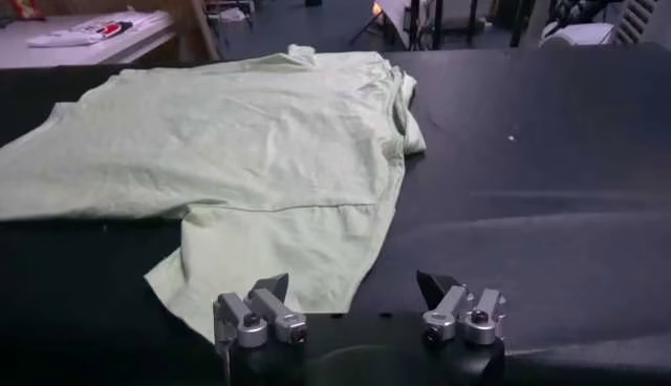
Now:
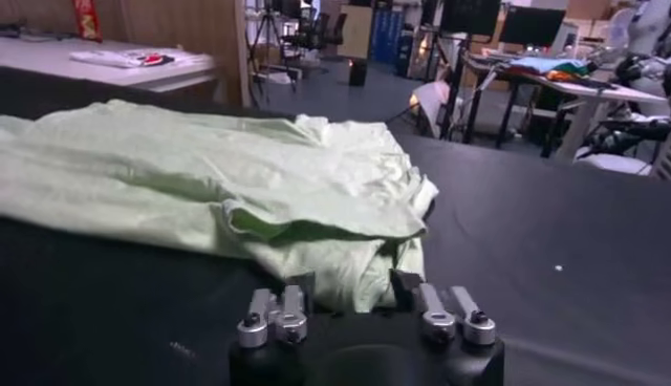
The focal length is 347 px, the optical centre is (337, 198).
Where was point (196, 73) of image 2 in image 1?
[158, 34]
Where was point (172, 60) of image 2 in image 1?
[130, 25]
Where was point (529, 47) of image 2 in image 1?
out of view
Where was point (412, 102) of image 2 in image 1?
[375, 11]
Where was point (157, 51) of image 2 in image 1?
[111, 19]
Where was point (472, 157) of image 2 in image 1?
[439, 62]
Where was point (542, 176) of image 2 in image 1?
[501, 65]
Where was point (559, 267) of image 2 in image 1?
[514, 137]
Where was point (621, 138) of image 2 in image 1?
[586, 6]
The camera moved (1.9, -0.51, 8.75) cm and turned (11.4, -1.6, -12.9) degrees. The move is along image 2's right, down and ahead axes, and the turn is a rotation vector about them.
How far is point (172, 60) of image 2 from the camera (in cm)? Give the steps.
In image 1: (130, 25)
Lens distortion: small
Without the rotation = (130, 25) rotated by (-11.4, 1.6, 12.9) degrees = (191, 70)
Disparity in x = 191 - 172 = 19 px
Pixels from centre = 191 - 337 = -146 px
Depth = (focal length * move right - pixels from centre * move ahead) / disparity = (347 * 1.9 - (-146) * 8.75) / 19 = (659.3 - (-1277.5)) / 19 = 1936.8 / 19 = 101.9 cm
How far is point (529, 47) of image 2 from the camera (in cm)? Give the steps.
In image 1: out of view, so can't triangulate
Depth: about 335.2 cm
